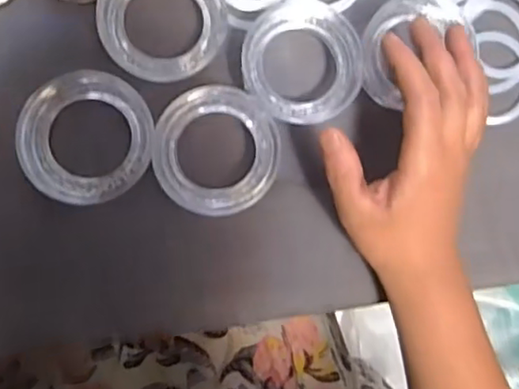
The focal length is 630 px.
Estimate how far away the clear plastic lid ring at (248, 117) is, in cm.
35.9
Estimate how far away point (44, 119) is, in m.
0.33
